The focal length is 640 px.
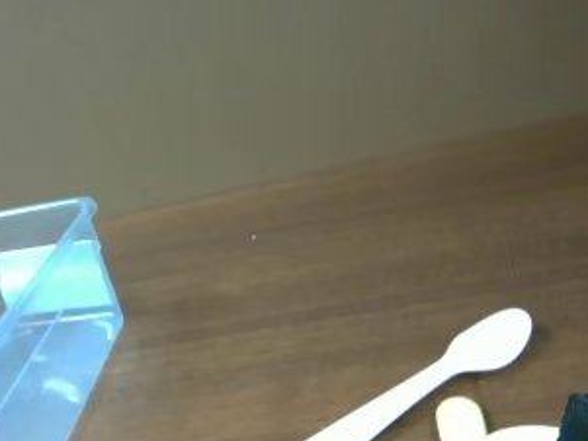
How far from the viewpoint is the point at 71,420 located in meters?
0.384

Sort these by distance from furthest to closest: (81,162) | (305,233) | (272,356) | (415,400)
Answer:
(81,162)
(305,233)
(272,356)
(415,400)

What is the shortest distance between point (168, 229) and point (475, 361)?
33.2 centimetres

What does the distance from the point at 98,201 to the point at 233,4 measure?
0.246 m

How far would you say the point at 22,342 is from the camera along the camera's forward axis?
36.0 centimetres

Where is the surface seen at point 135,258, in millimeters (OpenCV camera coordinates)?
(-142, 34, 561)

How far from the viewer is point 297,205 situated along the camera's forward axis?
22.81 inches

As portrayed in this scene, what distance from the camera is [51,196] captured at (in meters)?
0.643

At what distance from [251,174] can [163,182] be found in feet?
0.296

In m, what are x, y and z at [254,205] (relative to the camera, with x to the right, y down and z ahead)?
(-0.038, -0.014, 0.598)

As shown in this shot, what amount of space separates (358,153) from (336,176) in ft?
0.121

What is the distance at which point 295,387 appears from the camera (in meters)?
0.376

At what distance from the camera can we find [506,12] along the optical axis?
1.877ft

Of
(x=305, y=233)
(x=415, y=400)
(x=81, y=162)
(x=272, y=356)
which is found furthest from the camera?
(x=81, y=162)

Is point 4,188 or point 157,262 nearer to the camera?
point 157,262

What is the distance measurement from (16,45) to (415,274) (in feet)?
1.364

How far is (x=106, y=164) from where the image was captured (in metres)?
0.629

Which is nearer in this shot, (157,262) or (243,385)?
(243,385)

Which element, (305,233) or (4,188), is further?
(4,188)

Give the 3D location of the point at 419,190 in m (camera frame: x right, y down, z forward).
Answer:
(0.106, -0.027, 0.554)

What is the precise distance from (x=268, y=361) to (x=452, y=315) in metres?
0.117

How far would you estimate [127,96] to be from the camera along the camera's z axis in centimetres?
59.6

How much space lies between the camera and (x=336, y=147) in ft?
2.056
